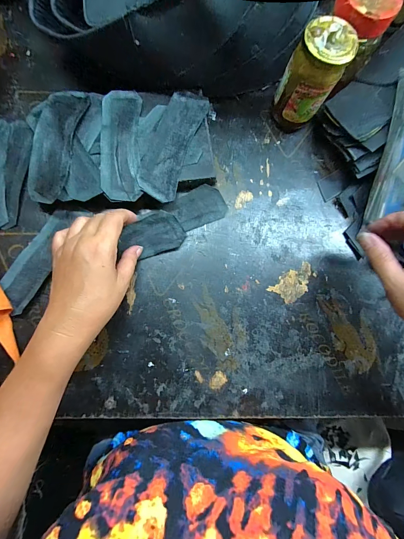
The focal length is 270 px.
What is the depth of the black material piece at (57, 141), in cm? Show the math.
Edge pixels: (67, 91), (35, 201)
Physical size: about 14.1 cm
Size in the image = sqrt((67 - 35)^2 + (201 - 91)^2) = 115 px
Depth = focal length * physical size / size in the image = 270 * 14.1 / 115 = 33.1 cm
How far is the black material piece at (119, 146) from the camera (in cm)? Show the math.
Edge pixels: (121, 91), (121, 201)
Physical size: about 13.7 cm
Size in the image = 201 - 91 = 110 px
Depth = focal length * physical size / size in the image = 270 * 13.7 / 110 = 33.6 cm
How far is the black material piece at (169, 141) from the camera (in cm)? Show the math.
Edge pixels: (193, 94), (152, 197)
Physical size: about 14.1 cm
Size in the image = sqrt((193 - 152)^2 + (197 - 94)^2) = 111 px
Depth = focal length * physical size / size in the image = 270 * 14.1 / 111 = 34.3 cm
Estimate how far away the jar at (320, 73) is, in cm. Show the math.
Edge pixels: (342, 19), (284, 131)
Physical size: about 15.4 cm
Size in the image = sqrt((342 - 284)^2 + (131 - 19)^2) = 126 px
Depth = focal length * physical size / size in the image = 270 * 15.4 / 126 = 33.0 cm
